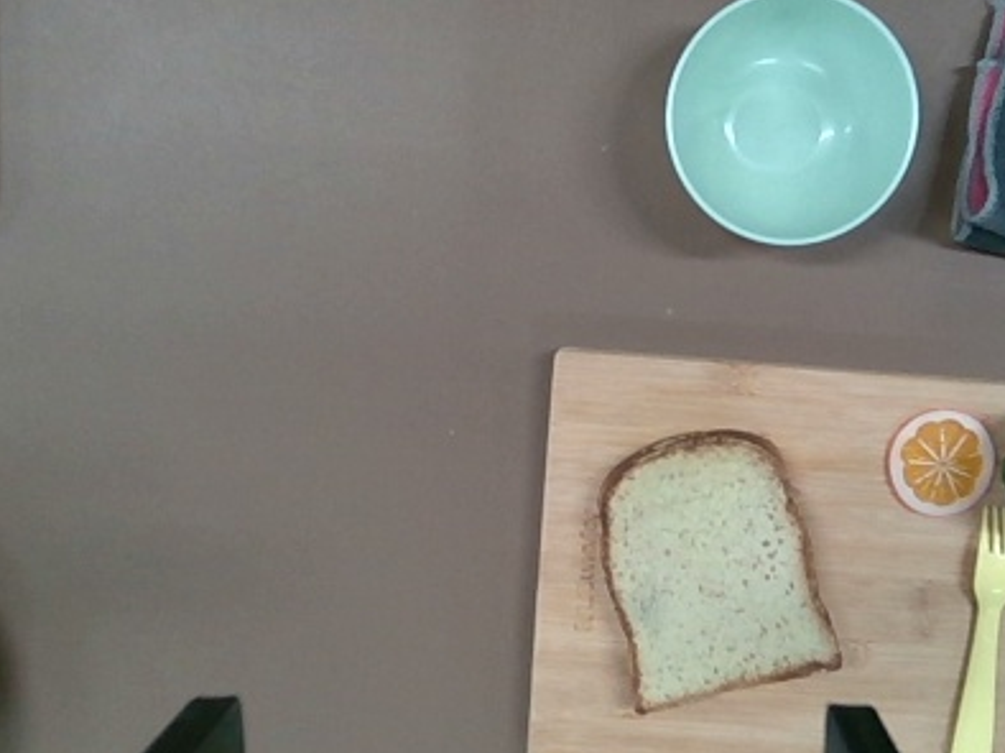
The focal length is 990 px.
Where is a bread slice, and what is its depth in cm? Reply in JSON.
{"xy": [707, 550], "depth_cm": 52.0}
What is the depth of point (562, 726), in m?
0.559
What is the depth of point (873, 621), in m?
0.548
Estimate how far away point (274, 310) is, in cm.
53.8
